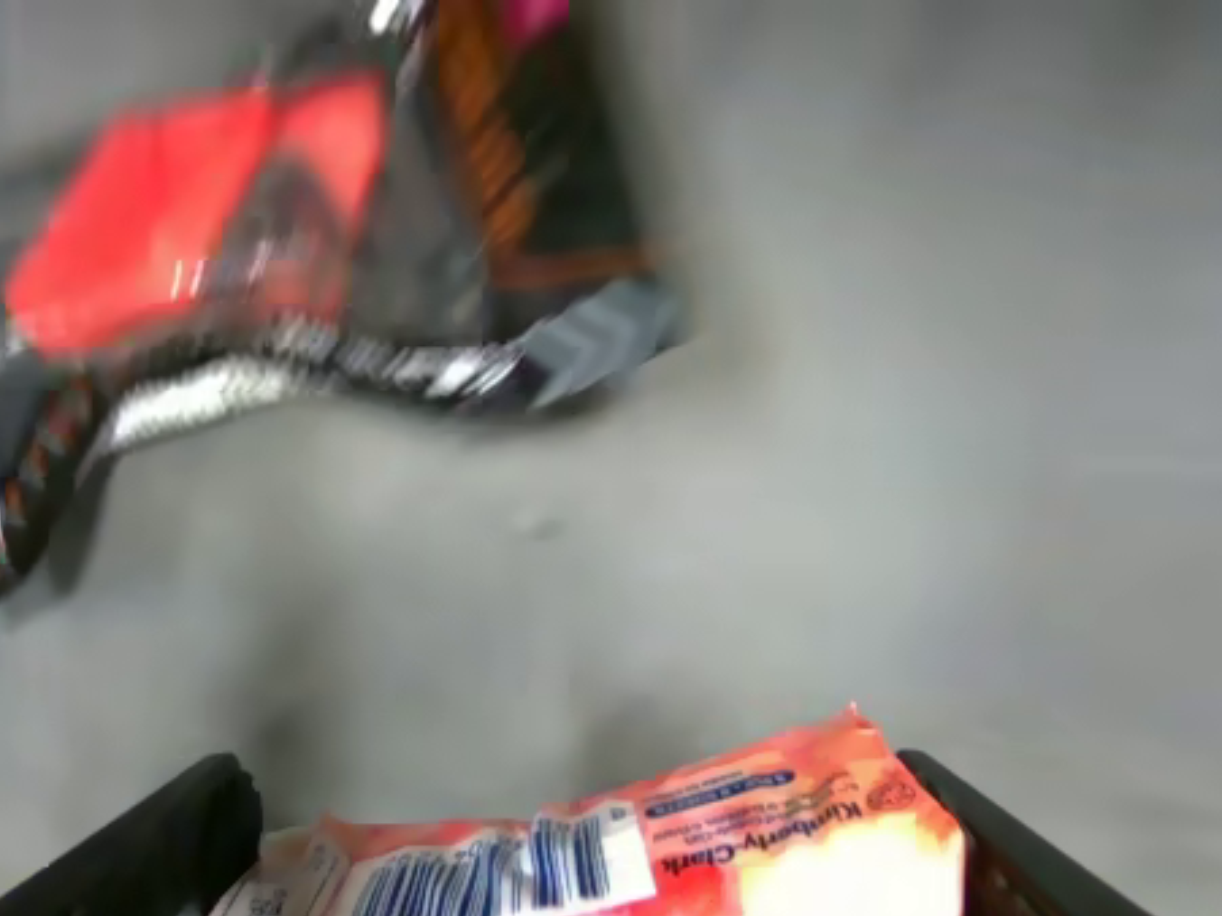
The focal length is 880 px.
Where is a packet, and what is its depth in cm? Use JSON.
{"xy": [770, 865], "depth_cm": 7.1}
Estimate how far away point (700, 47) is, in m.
0.16
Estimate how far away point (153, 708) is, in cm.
16.1
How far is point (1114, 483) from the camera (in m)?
0.18
